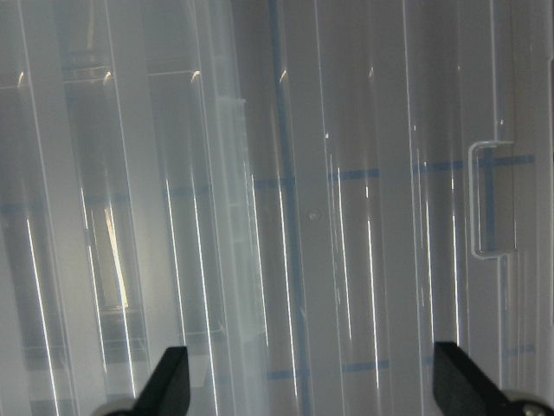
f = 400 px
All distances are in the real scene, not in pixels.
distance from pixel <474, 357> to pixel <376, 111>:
332 millimetres
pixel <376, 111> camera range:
469 millimetres
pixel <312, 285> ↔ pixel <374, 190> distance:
137 millimetres
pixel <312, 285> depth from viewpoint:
490 millimetres
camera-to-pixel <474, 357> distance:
507 millimetres
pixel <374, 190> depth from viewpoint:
479 millimetres
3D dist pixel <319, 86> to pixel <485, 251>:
283 millimetres
